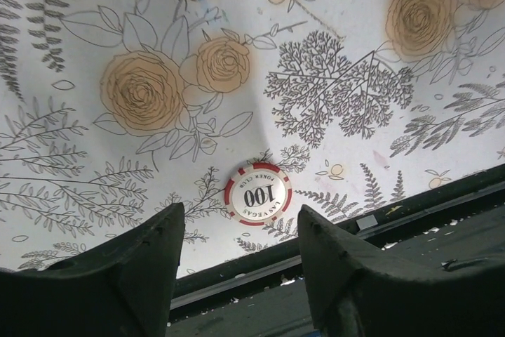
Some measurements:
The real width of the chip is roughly 41 mm.
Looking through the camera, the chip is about 180 mm away.
